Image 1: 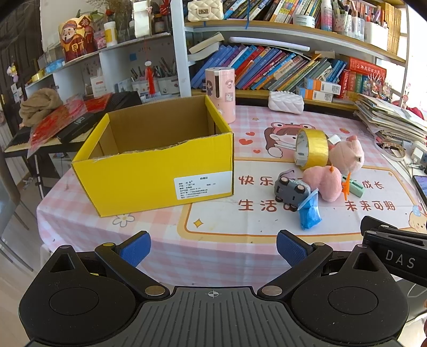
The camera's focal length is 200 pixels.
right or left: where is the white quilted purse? right
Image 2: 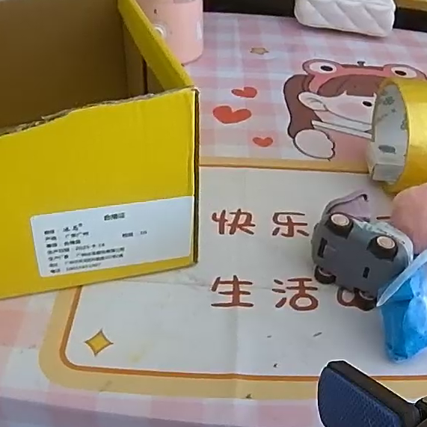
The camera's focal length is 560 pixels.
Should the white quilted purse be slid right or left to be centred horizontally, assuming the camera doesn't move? left
